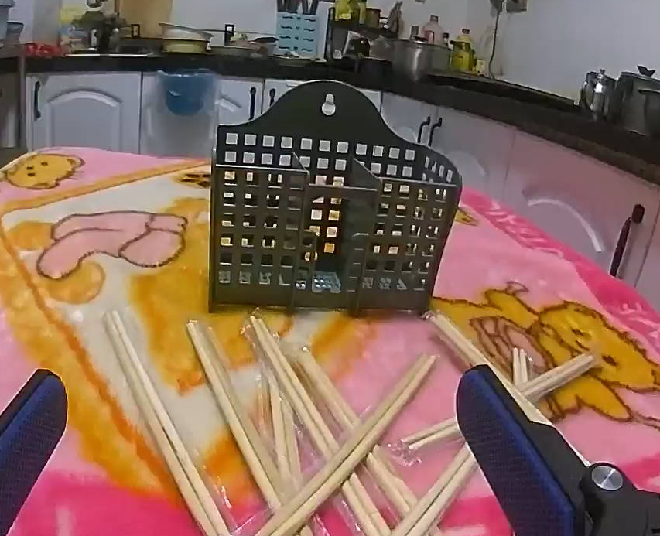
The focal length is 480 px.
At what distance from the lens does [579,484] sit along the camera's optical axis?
0.070 meters

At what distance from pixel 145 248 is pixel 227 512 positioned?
29.0 centimetres

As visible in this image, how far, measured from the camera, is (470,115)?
1014mm

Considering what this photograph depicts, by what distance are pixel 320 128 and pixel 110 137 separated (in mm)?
1352

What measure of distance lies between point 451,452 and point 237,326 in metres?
0.165

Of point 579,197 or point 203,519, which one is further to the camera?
point 579,197

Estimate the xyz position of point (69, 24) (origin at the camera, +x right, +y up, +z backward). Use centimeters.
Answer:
(-108.3, 105.2, -162.4)

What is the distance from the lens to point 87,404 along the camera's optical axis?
22.2cm

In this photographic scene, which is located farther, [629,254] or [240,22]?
[240,22]

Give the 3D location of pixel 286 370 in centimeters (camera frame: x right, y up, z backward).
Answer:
(-2.4, -5.9, -27.3)

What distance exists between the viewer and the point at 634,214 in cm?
55.0

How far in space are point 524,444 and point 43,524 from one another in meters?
0.180

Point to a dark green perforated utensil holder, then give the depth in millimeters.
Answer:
[333, 228], 357 millimeters

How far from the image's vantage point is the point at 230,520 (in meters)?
0.176

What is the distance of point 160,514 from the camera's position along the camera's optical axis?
172 mm

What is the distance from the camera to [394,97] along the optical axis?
1.495 metres

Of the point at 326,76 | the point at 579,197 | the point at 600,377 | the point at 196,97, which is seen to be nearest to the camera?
the point at 600,377

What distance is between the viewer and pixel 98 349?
26.8cm
